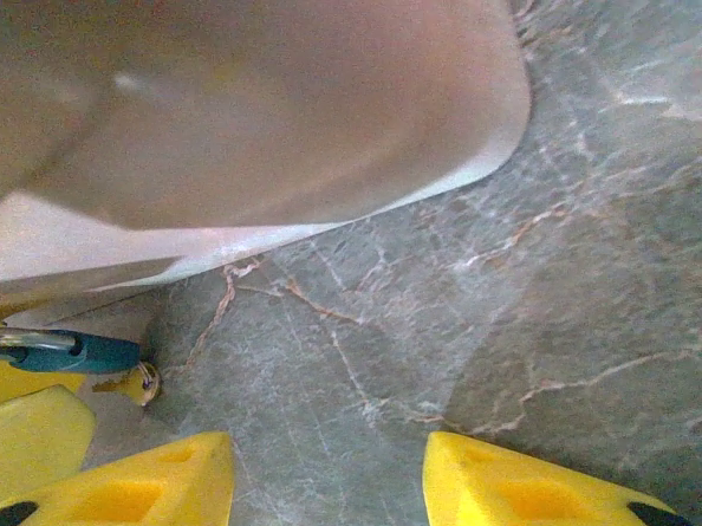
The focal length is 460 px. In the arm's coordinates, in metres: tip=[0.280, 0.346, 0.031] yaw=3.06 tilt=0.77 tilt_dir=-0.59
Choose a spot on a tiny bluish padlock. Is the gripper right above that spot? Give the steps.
Tiny bluish padlock: at (93, 350)
Spot straight below the gripper: (369, 431)
Error right in the image ≈ -0.089 m
Error up in the image ≈ 0.008 m
Image right, in the arm's axes = (cos(yaw), sin(yaw)) = (cos(3.06), sin(3.06)) = (-0.997, 0.082)
Image up, in the arm's axes = (-sin(yaw), cos(yaw)) = (-0.082, -0.997)
Move = error right × image right + error up × image up = -0.089 × (-0.997, 0.082) + 0.008 × (-0.082, -0.997) = (0.088, -0.015) m
Goal = tip + move = (0.280, 0.346) + (0.088, -0.015) = (0.368, 0.331) m
Distance to move = √(0.088² + (-0.015)²) = 0.089 m
Lined up (within 0.02 m)? 0.089 ≥ 0.02, so no
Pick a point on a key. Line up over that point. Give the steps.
Key: at (141, 381)
Spot straight below the gripper: (369, 431)
Error right in the image ≈ -0.089 m
Error up in the image ≈ -0.005 m, after correcting for the viewing angle (in raw pixels, the point is above the landing spot)
Image right, in the arm's axes = (cos(yaw), sin(yaw)) = (cos(3.06), sin(3.06)) = (-0.997, 0.082)
Image up, in the arm's axes = (-sin(yaw), cos(yaw)) = (-0.082, -0.997)
Move = error right × image right + error up × image up = -0.089 × (-0.997, 0.082) + (-0.005) × (-0.082, -0.997) = (0.089, -0.002) m
Goal = tip + move = (0.280, 0.346) + (0.089, -0.002) = (0.369, 0.344) m
Distance to move = √(0.089² + (-0.002)²) = 0.089 m
Lined up to begin with (within 0.02 m)? 0.089 ≥ 0.02, so no
